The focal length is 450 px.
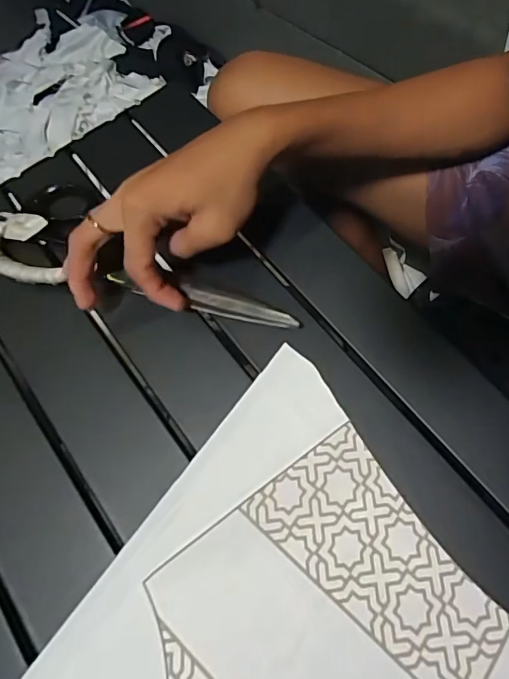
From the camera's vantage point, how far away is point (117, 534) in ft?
1.050

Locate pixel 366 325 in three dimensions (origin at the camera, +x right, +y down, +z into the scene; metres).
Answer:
(0.082, -0.014, 0.317)

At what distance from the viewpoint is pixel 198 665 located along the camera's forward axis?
0.295 meters

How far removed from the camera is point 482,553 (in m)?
0.276

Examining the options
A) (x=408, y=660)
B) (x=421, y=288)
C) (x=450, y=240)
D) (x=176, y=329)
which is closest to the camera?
(x=408, y=660)

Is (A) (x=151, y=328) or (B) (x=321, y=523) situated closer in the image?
(B) (x=321, y=523)

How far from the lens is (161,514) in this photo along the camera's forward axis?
12.41 inches

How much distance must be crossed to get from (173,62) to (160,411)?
0.848 m

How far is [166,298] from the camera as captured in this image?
0.314 meters

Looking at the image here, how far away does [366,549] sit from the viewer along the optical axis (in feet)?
0.946

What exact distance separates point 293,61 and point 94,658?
429 mm

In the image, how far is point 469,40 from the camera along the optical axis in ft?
1.421

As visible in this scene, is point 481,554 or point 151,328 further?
point 151,328

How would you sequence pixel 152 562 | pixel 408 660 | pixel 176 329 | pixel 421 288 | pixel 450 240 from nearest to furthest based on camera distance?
pixel 408 660, pixel 152 562, pixel 176 329, pixel 450 240, pixel 421 288

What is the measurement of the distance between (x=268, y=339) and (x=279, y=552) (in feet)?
0.403

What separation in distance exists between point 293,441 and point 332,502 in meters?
0.042

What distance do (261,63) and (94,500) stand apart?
0.349 meters

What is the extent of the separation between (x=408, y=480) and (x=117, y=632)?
176mm

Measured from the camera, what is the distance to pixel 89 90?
2.853 feet

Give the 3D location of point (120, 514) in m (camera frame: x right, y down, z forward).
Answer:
(-0.072, 0.093, 0.322)

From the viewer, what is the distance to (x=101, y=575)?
1.031 feet

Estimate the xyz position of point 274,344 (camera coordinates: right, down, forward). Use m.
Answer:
(0.018, -0.003, 0.324)

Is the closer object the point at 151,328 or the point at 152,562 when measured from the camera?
the point at 152,562
